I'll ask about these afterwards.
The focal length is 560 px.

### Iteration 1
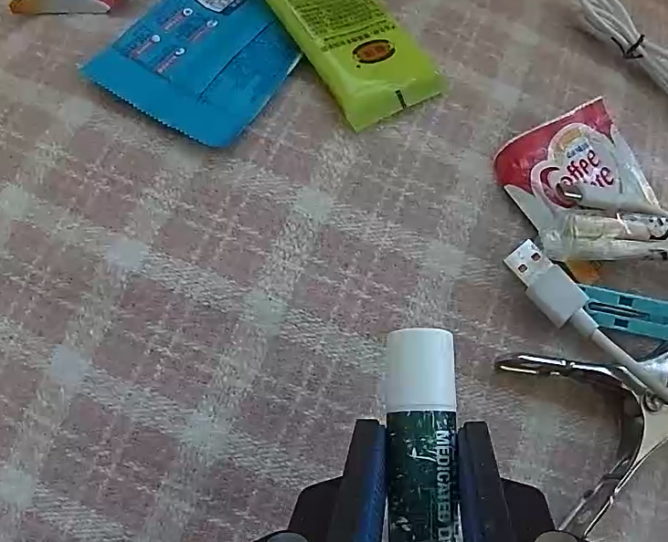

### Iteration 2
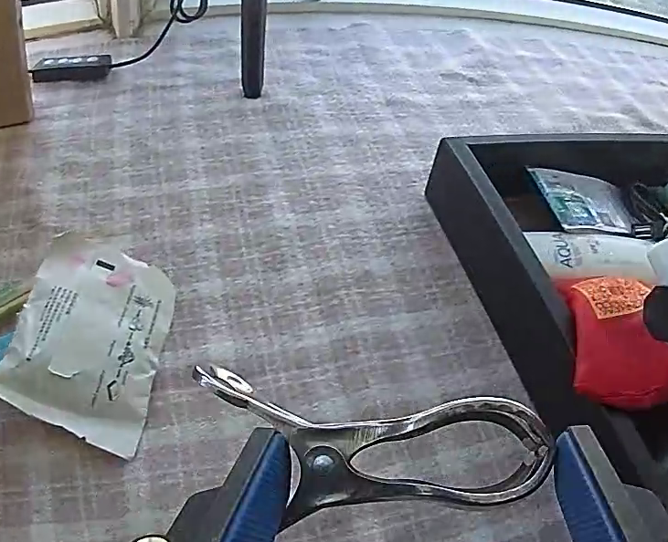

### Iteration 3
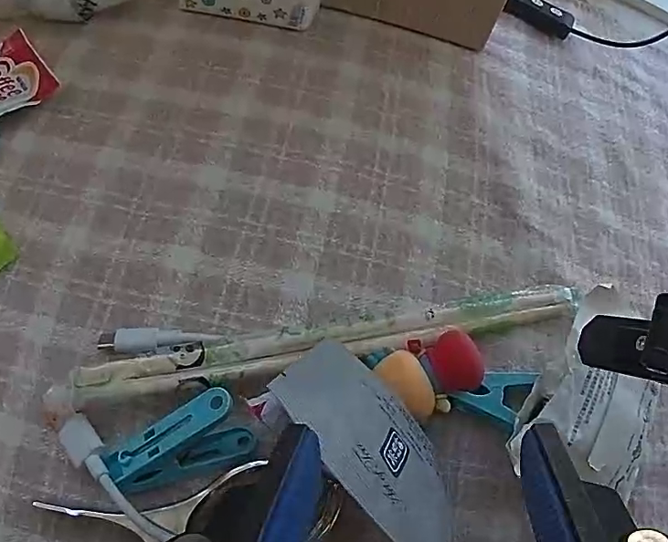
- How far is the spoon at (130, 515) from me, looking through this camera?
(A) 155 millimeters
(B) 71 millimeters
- A
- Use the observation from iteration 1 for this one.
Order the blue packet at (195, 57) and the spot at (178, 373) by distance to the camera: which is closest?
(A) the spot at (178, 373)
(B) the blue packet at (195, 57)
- A
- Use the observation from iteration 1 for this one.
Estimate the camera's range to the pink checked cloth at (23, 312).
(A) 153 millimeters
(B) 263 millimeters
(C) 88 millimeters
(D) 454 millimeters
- A
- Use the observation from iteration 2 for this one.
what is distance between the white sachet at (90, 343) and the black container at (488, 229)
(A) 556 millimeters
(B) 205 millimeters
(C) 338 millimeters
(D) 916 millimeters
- B
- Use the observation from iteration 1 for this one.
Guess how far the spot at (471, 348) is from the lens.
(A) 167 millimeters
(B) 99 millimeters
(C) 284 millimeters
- A
